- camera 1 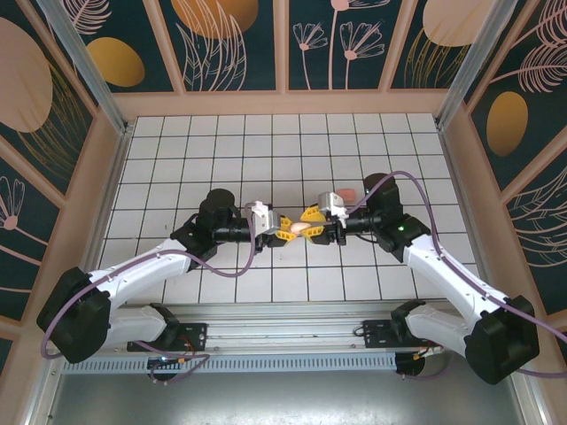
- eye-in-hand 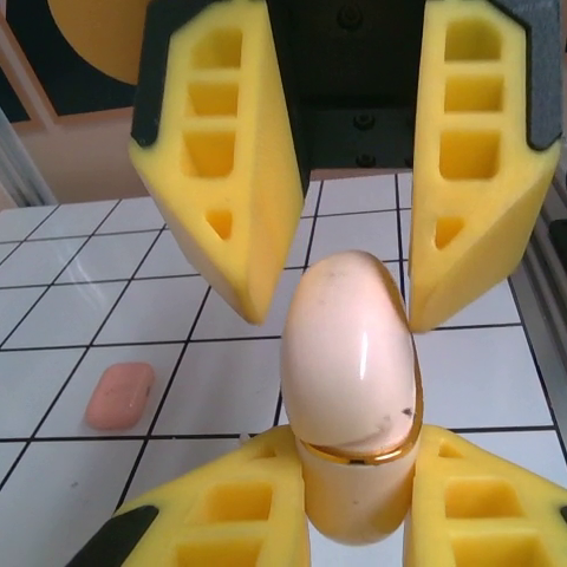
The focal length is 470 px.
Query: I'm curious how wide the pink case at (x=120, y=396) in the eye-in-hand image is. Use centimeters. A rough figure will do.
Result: 5
